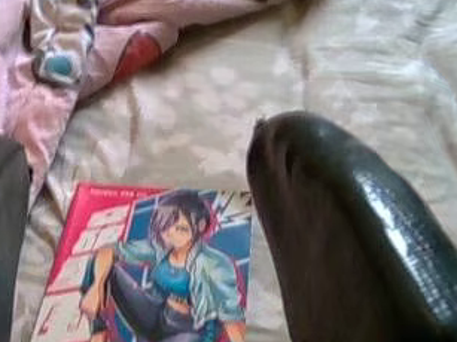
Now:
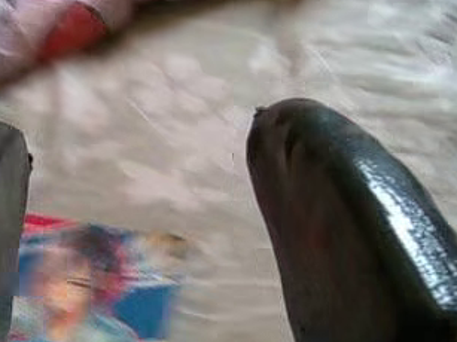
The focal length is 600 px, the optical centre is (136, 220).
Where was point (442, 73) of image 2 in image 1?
[416, 66]
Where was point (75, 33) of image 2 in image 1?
[140, 56]
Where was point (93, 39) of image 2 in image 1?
[153, 59]
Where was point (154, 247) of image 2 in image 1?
[229, 200]
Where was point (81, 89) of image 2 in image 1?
[151, 97]
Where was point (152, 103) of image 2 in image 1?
[206, 104]
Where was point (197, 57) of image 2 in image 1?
[233, 67]
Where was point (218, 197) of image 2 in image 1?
hidden
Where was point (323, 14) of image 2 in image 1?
[322, 27]
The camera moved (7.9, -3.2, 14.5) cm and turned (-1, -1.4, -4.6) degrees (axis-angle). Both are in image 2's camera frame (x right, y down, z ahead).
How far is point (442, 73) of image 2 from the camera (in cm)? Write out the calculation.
Match in image 1: (416, 66)
Lens distortion: small
With the camera's turn undone = (416, 66) rotated by (1, 1.4, 4.6) degrees = (447, 77)
Disparity in x = 447 − 442 = 5 px, too small to triangulate
Depth by eye ≈ 45.2 cm
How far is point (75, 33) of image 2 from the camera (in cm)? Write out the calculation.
Match in image 1: (140, 56)
Lens distortion: small
With the camera's turn undone = (140, 56) rotated by (1, 1.4, 4.6) degrees = (168, 46)
Disparity in x = 168 − 75 = 93 px
Pixels from centre = 168 − 136 = 32 px
Depth = (focal length × move right − pixels from centre × move ahead) / disparity = (600 × 7.9 − 32 × 14.5) / 93 = (4740 − 464) / 93 = 4276 / 93 = 46.0 cm
